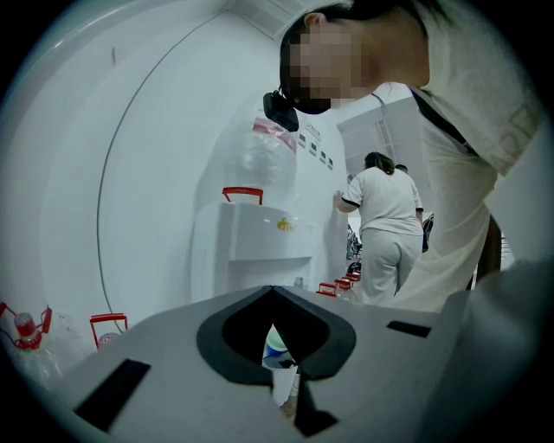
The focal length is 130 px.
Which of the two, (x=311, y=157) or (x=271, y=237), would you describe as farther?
(x=311, y=157)

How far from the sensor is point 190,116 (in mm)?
367

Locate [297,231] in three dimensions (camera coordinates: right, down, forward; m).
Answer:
(0.055, 0.026, 0.321)

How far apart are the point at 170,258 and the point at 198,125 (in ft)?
1.60

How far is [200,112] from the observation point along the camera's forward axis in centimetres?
38.9

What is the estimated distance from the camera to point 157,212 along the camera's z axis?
0.32 m

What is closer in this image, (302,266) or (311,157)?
(302,266)

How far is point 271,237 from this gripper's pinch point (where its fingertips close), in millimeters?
152

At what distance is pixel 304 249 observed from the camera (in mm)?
337

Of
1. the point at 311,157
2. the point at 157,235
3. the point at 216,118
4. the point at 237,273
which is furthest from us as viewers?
the point at 311,157

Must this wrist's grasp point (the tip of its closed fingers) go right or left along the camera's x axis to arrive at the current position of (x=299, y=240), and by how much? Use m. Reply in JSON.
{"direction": "right", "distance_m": 0.052}

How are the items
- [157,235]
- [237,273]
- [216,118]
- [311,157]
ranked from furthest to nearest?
[311,157] → [216,118] → [157,235] → [237,273]

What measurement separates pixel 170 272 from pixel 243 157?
421 mm

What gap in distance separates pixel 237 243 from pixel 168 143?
0.45 m

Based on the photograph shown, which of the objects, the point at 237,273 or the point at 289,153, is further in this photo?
the point at 289,153

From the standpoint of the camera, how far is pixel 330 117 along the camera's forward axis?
4.018 feet

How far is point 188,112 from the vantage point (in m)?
0.36

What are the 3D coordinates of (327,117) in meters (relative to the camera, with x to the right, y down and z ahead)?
(0.578, -1.152, 1.163)

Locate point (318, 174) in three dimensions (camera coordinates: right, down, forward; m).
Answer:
(0.320, -0.351, 0.921)

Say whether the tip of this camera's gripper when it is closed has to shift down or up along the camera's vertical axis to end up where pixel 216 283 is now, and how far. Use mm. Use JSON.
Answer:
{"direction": "down", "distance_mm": 47}

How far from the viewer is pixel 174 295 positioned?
0.33 meters

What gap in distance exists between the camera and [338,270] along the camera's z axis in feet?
3.90

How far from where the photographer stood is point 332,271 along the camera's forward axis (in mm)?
1080

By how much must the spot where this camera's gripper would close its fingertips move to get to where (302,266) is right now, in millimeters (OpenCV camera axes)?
(70, 79, 249)

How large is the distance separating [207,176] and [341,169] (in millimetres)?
1361

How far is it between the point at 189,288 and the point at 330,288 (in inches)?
30.97

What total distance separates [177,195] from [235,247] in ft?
1.05
